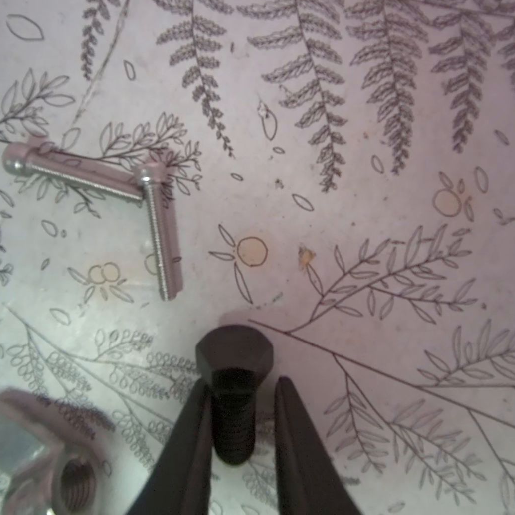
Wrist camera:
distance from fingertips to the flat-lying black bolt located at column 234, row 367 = 16 millimeters
